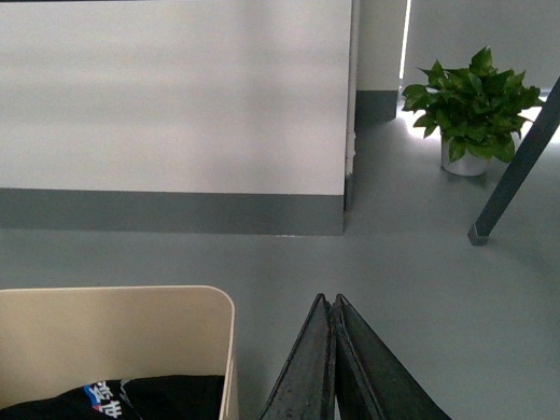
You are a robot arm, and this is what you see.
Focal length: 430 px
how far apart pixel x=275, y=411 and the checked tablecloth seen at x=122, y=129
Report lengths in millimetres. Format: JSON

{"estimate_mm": null}

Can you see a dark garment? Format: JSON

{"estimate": true}

